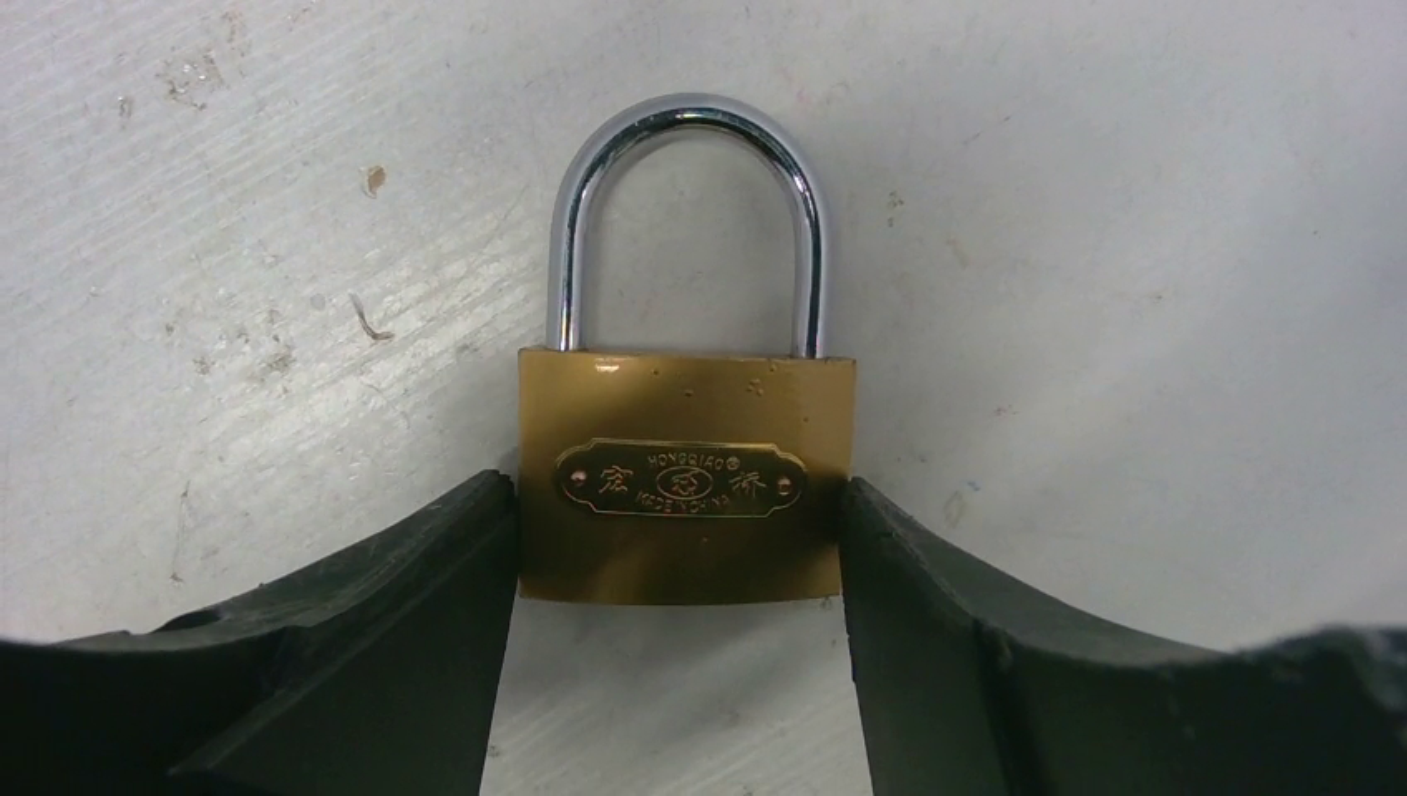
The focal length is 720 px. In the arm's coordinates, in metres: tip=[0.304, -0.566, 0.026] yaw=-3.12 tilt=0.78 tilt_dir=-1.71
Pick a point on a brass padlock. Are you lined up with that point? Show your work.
Brass padlock: pixel (686, 448)
Going straight down, the gripper lands at: (675, 488)
Offset right in the picture ~ 0.001 m
Offset up in the picture ~ 0.011 m
Picture right, in the arm's axes = (cos(yaw), sin(yaw)) = (cos(-3.12), sin(-3.12)) = (-1.000, -0.022)
Picture up, in the arm's axes = (-sin(yaw), cos(yaw)) = (0.022, -1.000)
Move = offset right * picture right + offset up * picture up = 0.001 * (-1.000, -0.022) + 0.011 * (0.022, -1.000) = (-0.001, -0.011) m
Target = tip + move = (0.304, -0.566) + (-0.001, -0.011) = (0.303, -0.577) m
Distance to move = sqrt((-0.001)**2 + (-0.011)**2) = 0.011 m
Lined up (within 0.02 m)? 0.011 < 0.02, so yes
